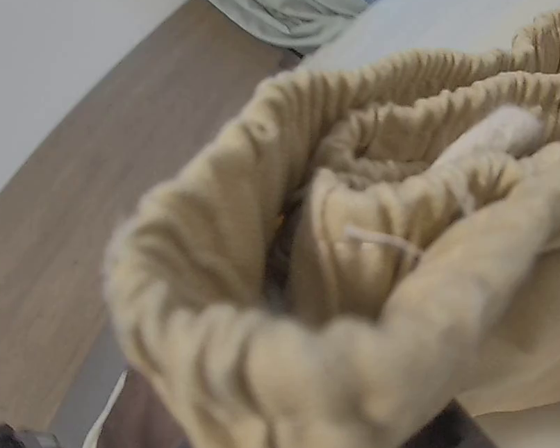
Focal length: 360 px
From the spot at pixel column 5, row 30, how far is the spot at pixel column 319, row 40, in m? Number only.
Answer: 0.975
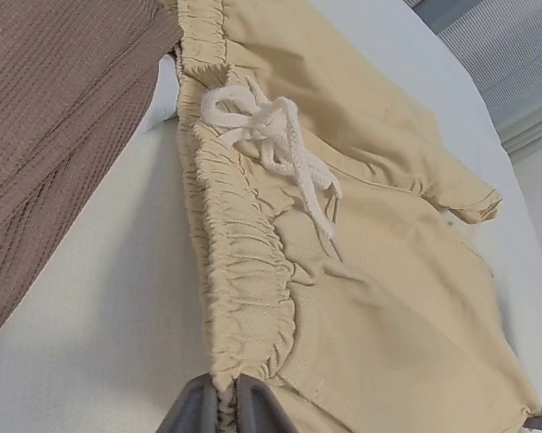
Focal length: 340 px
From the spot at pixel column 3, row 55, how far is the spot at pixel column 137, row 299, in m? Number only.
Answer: 0.114
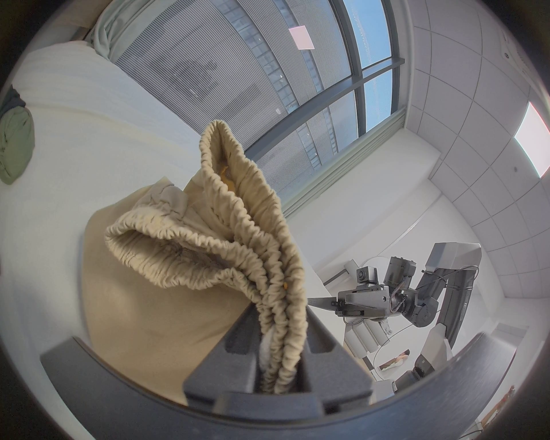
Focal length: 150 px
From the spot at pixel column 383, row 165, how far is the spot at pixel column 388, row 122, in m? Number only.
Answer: 0.626
